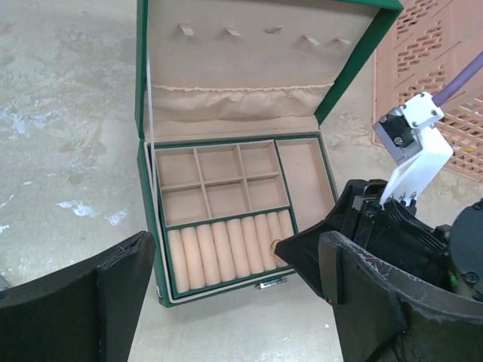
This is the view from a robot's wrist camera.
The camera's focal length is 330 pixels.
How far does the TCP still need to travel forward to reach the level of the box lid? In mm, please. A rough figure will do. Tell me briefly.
218 mm forward.
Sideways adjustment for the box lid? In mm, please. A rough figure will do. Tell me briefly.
Roughly 2 mm right.
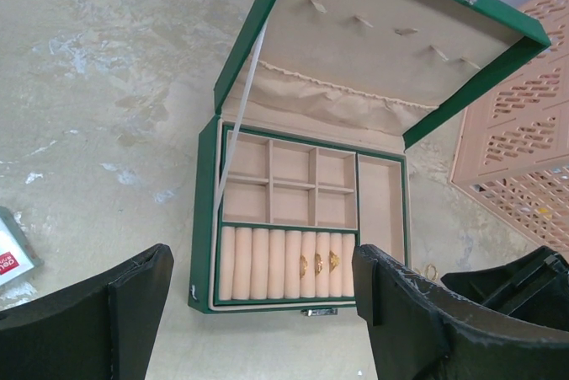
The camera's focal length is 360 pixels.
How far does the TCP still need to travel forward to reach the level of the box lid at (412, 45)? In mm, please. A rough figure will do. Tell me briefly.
205 mm forward.
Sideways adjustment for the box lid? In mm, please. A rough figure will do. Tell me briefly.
Roughly 112 mm right.
